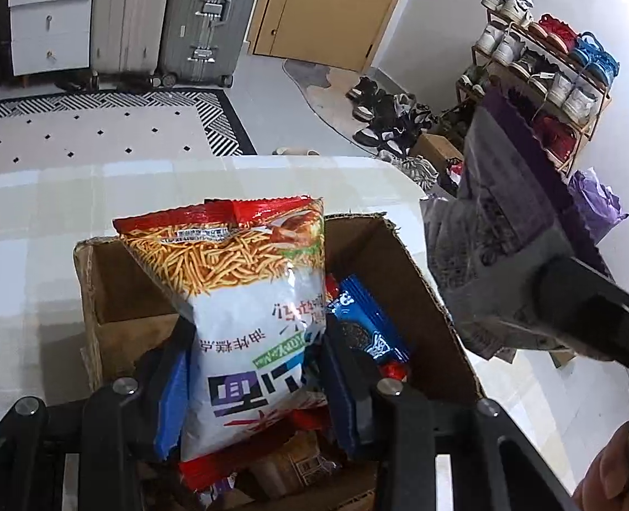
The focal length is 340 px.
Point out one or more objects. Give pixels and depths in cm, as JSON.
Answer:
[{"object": "blue cookie packet", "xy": [365, 324], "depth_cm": 19.1}, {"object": "open cardboard box", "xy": [406, 269], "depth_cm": 20.4}]

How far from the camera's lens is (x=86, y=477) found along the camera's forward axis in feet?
0.135

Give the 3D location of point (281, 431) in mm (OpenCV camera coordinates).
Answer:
(-10, 64, 111)

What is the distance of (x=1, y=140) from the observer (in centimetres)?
84.2

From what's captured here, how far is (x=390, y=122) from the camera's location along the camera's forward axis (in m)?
1.878

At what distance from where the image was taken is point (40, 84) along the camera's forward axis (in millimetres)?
1101

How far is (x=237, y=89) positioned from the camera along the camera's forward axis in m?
1.633

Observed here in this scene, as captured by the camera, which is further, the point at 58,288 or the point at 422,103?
the point at 422,103

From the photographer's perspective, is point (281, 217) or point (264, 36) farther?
point (264, 36)

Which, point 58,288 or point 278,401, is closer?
point 278,401

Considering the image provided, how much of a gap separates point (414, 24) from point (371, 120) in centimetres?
112.9

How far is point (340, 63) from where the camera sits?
8.018ft

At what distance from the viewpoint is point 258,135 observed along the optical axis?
4.644 ft

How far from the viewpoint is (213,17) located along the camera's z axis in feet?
3.837

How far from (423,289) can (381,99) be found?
83.29 inches

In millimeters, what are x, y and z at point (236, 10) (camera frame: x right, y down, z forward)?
(-301, -1076, 1183)

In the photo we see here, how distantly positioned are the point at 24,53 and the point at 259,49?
61.89 inches

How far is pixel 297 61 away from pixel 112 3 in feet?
5.145
